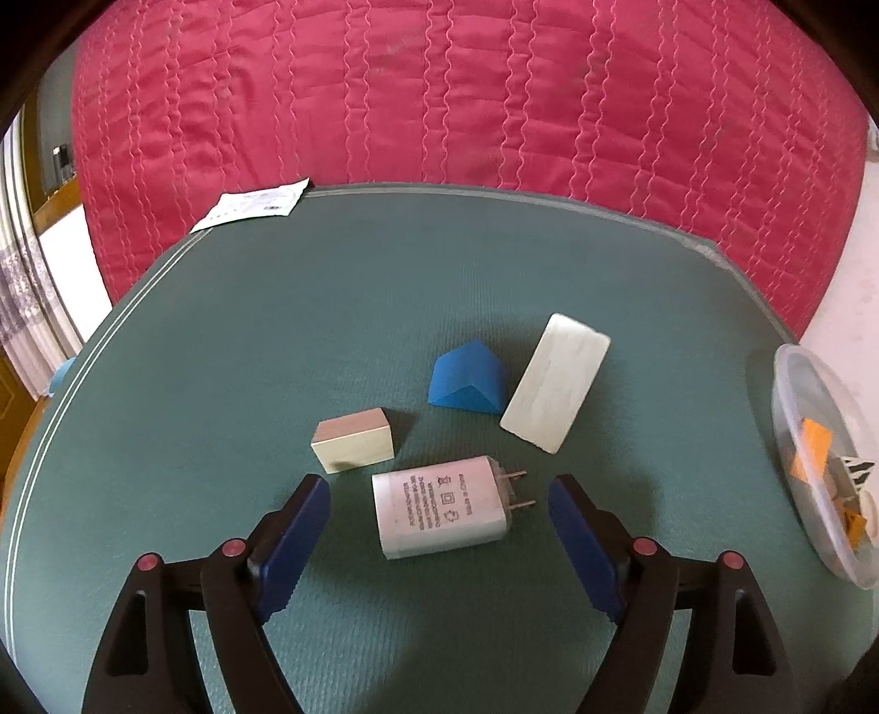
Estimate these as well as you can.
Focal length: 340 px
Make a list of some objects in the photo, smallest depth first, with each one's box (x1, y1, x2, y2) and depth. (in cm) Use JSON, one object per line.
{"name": "white power adapter", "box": [372, 456, 535, 559], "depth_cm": 10.9}
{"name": "small wooden block", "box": [311, 408, 394, 474], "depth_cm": 12.9}
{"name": "white rectangular block", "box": [500, 314, 611, 454], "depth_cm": 14.3}
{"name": "blue triangular block", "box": [428, 340, 508, 415], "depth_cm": 15.2}

